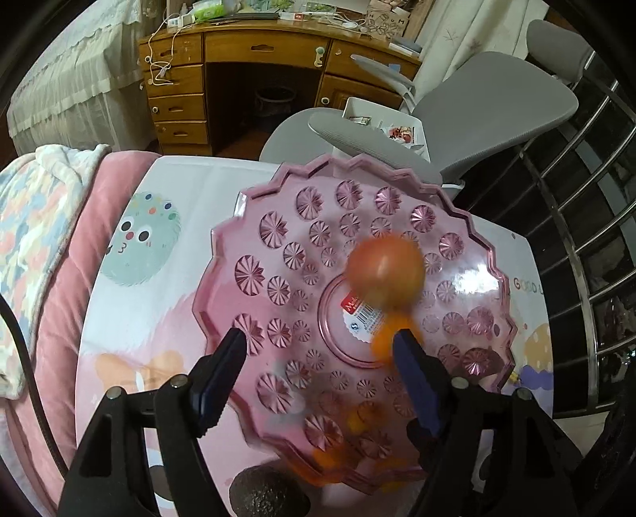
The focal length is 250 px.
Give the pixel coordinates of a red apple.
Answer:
(384, 275)

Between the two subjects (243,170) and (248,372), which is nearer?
(248,372)

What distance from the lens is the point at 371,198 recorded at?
0.781 ft

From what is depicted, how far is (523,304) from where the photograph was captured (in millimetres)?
284

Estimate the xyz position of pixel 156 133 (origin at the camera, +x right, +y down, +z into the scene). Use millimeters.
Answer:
(-920, -780, 1018)

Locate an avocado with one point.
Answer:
(266, 493)

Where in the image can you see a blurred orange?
[388,336]

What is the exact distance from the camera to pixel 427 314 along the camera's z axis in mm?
234

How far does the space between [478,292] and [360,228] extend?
0.14 m

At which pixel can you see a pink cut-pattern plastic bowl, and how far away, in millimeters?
(254,271), 184 millimeters

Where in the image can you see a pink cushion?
[60, 318]

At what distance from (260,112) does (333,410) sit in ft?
4.78

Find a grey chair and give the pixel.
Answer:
[497, 103]

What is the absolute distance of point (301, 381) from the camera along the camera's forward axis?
16.9 centimetres

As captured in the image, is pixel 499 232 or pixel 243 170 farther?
pixel 499 232

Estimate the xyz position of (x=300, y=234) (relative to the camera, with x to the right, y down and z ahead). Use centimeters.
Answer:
(-1.5, -3.2, 22.0)

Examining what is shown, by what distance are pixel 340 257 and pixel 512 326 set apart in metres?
0.19

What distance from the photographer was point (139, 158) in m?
0.41

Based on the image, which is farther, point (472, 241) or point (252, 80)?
point (252, 80)

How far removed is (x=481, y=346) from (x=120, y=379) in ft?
1.13

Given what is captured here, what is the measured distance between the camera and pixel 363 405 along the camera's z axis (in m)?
0.17

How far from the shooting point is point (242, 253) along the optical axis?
0.17m

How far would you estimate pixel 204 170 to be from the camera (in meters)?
0.27
